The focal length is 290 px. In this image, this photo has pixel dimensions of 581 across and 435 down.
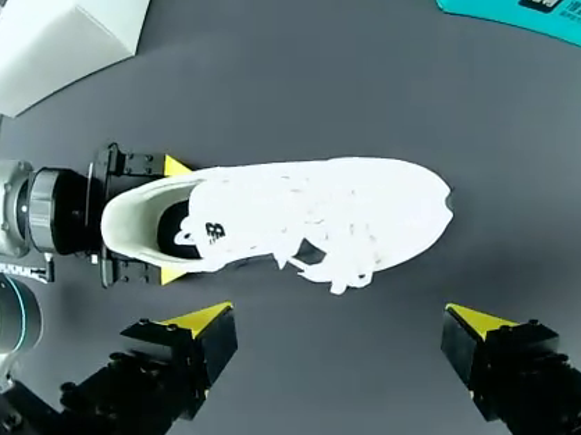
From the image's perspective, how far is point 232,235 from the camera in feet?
0.64

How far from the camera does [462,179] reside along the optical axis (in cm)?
26.1

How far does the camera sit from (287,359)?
11.31 inches

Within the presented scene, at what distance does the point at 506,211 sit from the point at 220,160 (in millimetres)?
314

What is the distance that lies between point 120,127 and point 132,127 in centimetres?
2.3

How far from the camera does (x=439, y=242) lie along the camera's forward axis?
0.866 feet

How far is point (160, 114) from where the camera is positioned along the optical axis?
0.31 meters

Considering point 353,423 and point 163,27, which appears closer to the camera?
point 353,423

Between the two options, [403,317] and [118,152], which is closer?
[118,152]

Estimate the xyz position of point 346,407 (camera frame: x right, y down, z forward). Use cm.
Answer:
(5.4, 21.9, 27.9)

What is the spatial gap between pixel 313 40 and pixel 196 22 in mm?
161

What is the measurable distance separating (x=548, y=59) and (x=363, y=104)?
0.963 ft

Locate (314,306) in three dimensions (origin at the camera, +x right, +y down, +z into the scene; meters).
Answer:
(0.022, 0.089, 0.283)

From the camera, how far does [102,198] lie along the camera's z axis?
0.23 meters

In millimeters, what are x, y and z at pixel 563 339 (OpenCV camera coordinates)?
(355, 177, 237)

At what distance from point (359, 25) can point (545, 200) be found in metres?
0.30

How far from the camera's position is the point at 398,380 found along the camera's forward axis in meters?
0.27

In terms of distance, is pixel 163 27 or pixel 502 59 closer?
pixel 502 59

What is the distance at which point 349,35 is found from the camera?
0.28 meters

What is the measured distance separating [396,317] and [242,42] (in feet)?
1.14

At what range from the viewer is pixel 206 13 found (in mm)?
302
